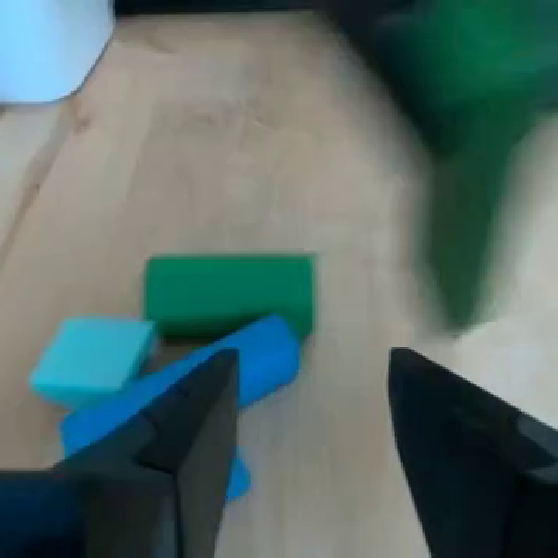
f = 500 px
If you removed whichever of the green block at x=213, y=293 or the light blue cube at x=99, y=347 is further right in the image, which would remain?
The light blue cube.
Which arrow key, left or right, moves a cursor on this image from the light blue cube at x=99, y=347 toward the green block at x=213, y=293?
Right.
